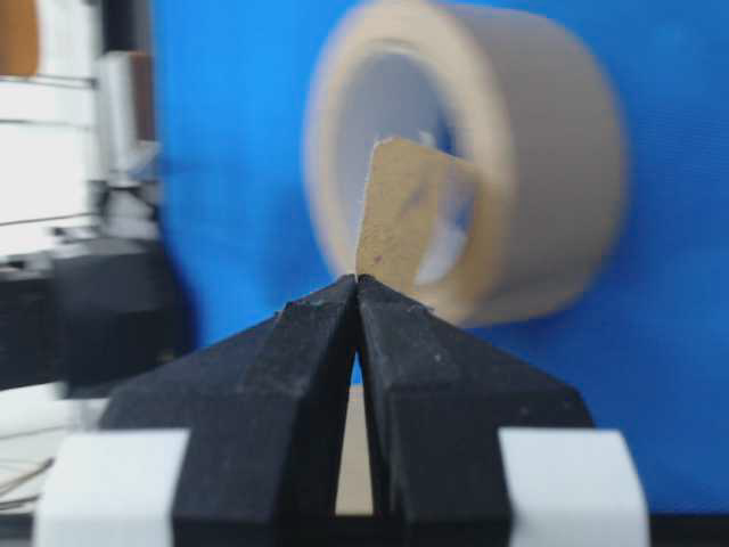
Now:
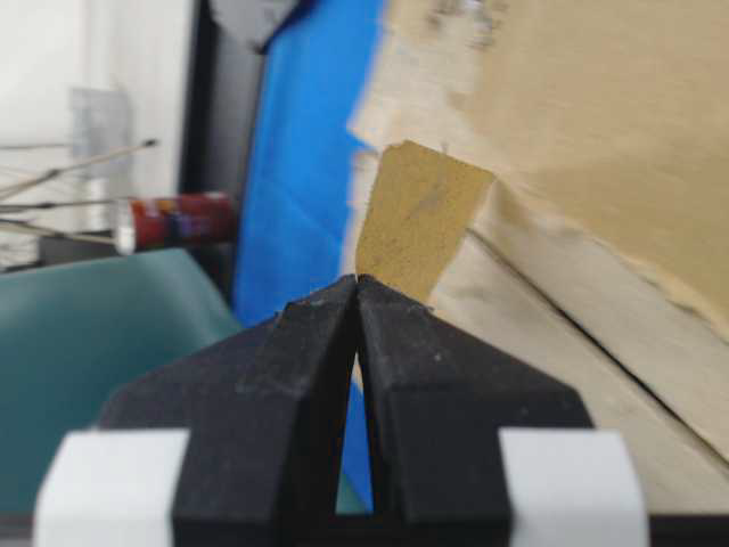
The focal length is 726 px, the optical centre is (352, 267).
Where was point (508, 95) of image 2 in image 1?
out of view
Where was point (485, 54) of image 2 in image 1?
out of view
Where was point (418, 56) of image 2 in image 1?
out of view
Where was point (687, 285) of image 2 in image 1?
out of view
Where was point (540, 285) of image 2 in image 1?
out of view
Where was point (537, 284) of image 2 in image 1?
out of view
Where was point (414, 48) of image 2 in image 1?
out of view
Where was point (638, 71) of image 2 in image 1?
out of view
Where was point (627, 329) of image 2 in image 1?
out of view
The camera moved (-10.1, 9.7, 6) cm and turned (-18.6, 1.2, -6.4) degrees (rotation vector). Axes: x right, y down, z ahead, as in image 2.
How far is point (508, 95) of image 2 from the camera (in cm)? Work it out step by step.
In image 1: out of view, so can't triangulate
Estimated depth ≈ 18.6 cm
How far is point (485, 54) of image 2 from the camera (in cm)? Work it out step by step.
In image 1: out of view, so can't triangulate
Estimated depth ≈ 19.3 cm
